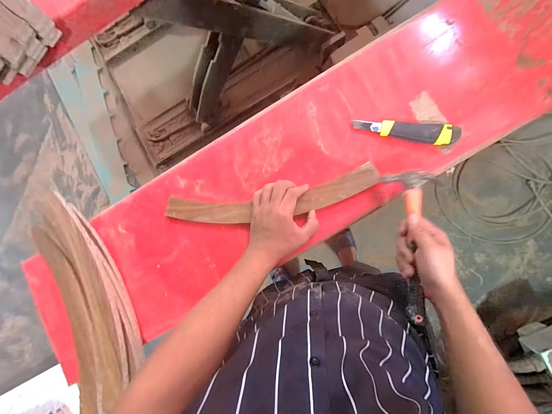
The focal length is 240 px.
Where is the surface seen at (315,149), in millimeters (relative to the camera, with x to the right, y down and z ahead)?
(81, -118, 500)

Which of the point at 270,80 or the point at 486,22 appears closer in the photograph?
the point at 486,22

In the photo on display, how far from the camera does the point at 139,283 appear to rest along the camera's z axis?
0.527 meters

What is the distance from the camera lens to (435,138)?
458 millimetres

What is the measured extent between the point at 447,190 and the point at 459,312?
1.196m

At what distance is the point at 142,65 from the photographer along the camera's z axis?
1573mm

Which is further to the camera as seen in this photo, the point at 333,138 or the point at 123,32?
the point at 123,32

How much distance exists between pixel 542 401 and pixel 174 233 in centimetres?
157.7

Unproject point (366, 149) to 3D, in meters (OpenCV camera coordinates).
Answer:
(0.181, -0.116, 0.487)

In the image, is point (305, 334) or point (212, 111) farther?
point (212, 111)

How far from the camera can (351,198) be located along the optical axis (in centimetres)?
47.6

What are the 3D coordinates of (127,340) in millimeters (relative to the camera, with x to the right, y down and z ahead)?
(-296, 267, 483)

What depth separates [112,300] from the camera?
18.91 inches

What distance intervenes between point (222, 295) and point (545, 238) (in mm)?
1710

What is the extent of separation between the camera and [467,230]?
130.9cm

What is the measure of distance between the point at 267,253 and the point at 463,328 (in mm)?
312

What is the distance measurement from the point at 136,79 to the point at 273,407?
1956 millimetres

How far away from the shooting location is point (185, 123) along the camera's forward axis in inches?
64.08

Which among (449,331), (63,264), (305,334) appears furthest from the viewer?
(63,264)

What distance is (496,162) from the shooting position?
128.2cm

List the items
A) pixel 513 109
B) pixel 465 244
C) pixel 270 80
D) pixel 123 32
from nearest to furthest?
1. pixel 513 109
2. pixel 465 244
3. pixel 270 80
4. pixel 123 32

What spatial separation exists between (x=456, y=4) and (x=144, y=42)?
1881 mm

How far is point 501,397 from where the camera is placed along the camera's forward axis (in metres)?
0.307
